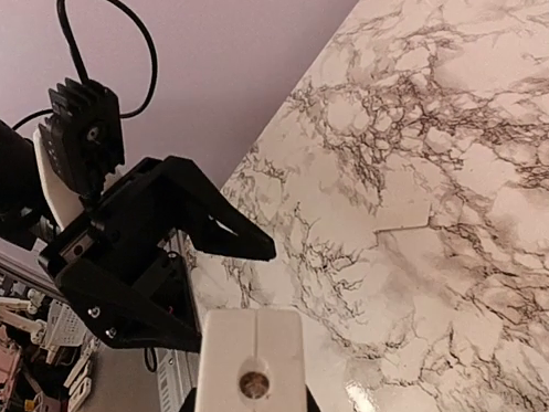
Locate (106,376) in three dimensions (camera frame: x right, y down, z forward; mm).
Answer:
(-362, 376, 722)

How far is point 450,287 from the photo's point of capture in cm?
26.5

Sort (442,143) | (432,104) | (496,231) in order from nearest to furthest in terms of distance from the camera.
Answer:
1. (496,231)
2. (442,143)
3. (432,104)

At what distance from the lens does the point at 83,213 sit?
0.657 ft

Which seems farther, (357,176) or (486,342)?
(357,176)

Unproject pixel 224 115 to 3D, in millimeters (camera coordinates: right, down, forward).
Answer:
(-95, -176, 720)

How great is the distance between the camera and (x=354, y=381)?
0.943 feet

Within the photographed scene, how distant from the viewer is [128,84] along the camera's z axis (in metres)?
0.639

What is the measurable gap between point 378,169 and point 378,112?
0.091 m

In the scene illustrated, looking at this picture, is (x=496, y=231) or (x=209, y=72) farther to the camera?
(x=209, y=72)

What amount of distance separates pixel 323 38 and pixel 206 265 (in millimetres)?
493

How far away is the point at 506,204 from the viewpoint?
256 millimetres

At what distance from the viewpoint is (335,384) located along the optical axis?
0.981 ft

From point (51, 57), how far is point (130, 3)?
178mm

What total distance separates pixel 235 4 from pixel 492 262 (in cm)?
61.6

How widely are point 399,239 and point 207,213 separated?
0.626 ft

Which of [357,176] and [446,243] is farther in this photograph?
[357,176]

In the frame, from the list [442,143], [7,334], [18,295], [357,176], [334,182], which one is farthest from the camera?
[7,334]

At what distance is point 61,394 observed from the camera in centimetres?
213.4

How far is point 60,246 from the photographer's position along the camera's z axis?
0.612ft

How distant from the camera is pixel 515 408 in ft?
0.591

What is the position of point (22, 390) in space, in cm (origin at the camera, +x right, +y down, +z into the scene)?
(-226.4, 170.5, 265.5)

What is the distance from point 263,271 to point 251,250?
10.23 inches
